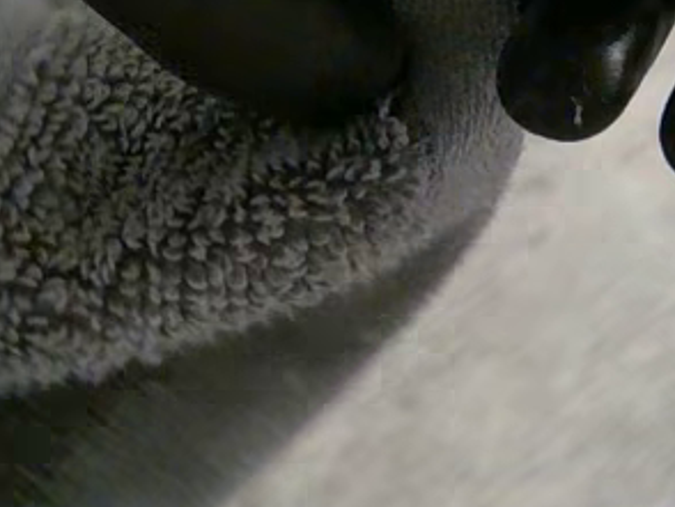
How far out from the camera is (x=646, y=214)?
0.68m

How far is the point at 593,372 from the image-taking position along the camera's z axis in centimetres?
62.9

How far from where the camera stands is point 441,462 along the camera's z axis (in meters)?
0.58

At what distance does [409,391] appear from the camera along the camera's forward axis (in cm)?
59.0

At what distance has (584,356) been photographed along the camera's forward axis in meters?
0.63

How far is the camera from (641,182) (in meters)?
0.68

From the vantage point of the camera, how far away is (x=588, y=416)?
0.62 meters

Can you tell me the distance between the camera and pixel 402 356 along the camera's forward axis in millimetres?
596

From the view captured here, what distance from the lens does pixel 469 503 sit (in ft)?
1.90
